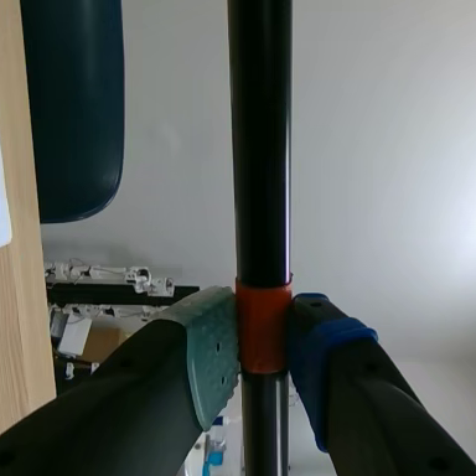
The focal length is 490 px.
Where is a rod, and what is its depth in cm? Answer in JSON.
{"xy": [262, 149], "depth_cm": 10.4}
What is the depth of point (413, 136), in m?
1.475
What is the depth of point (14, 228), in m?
0.521
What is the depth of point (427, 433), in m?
0.072
